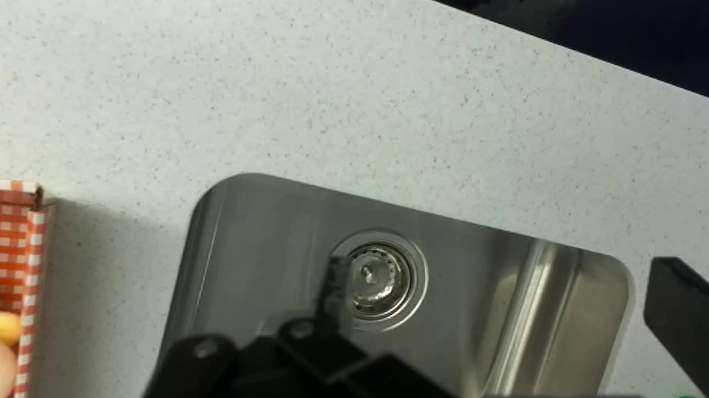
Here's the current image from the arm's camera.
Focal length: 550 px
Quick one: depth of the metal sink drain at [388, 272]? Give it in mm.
611 millimeters
